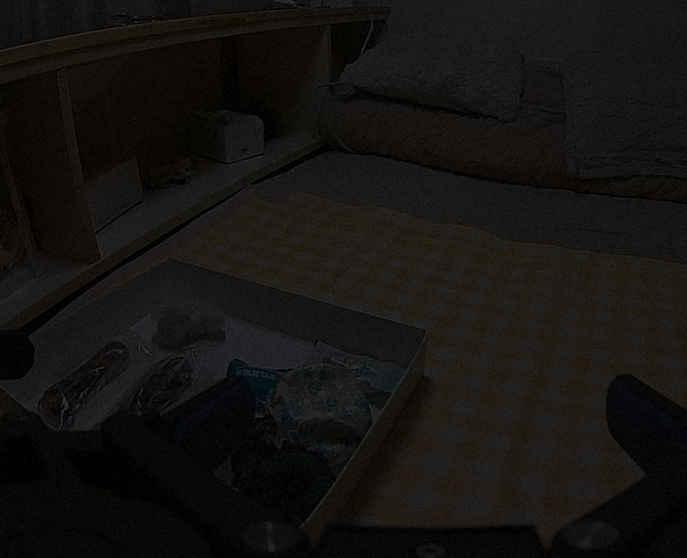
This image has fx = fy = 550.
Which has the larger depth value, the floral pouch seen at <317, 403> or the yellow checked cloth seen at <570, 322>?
Between the floral pouch seen at <317, 403> and the yellow checked cloth seen at <570, 322>, the object deeper in the scene is the yellow checked cloth.

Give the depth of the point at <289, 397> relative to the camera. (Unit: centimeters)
The estimated depth of the point at <289, 397> from the camera is 41.4 cm.

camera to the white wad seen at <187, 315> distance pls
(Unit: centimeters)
The white wad seen at <187, 315> lies at roughly 54.0 cm from the camera.

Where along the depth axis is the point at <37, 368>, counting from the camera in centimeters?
Along the camera's viewing axis, the point at <37, 368> is 45.9 cm out.

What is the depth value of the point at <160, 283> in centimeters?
The point at <160, 283> appears at a camera distance of 60.8 cm.

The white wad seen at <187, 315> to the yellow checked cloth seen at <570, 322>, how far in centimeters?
The estimated distance from the yellow checked cloth seen at <570, 322> to the white wad seen at <187, 315> is 41.4 cm.

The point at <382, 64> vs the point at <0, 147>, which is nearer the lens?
Between the point at <382, 64> and the point at <0, 147>, the one more in the foreground is the point at <0, 147>.

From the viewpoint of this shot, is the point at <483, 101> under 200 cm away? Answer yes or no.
Yes.

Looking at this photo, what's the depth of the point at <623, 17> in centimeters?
The point at <623, 17> sits 109.1 cm from the camera.

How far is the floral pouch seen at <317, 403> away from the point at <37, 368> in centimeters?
The actual distance between the floral pouch seen at <317, 403> and the point at <37, 368> is close to 28.0 cm.

